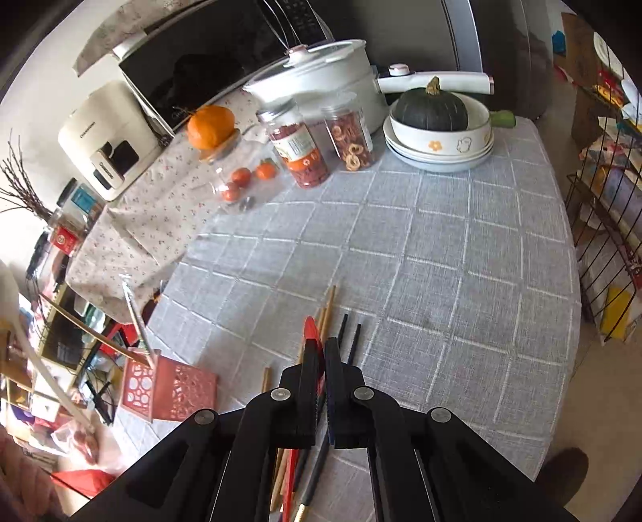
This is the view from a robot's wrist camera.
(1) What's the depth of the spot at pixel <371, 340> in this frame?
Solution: 23.4 cm
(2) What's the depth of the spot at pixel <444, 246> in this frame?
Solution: 24.8 cm
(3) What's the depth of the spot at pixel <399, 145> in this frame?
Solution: 29.3 cm
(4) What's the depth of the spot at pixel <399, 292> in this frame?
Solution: 24.6 cm
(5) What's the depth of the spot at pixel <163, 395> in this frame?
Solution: 19.1 cm
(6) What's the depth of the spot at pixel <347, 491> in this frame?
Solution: 16.9 cm
